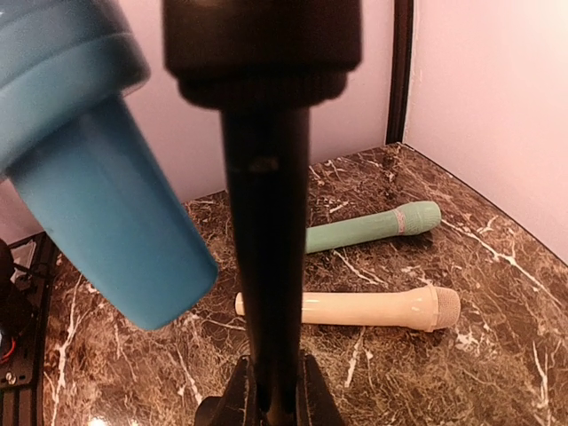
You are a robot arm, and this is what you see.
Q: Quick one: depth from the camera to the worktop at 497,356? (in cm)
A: 24.1 centimeters.
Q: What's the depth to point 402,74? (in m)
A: 0.554 meters.
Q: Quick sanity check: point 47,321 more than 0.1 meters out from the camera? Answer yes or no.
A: Yes.
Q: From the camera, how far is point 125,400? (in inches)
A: 9.5 inches.
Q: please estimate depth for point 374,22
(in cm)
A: 49.2 centimeters.
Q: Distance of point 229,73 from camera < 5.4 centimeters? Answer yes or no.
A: Yes.
